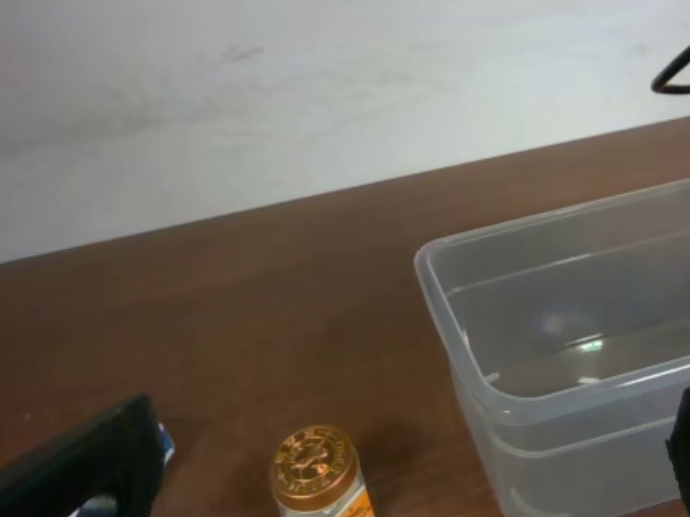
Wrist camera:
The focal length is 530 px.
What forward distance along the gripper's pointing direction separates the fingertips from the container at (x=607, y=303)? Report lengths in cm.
approximately 21.6 cm

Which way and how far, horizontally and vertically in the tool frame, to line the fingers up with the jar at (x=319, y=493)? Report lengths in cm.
4.3 cm left, 12.8 cm down

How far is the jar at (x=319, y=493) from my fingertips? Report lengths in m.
approximately 0.159 m

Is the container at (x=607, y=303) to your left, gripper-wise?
no

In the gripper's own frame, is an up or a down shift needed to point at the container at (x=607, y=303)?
down

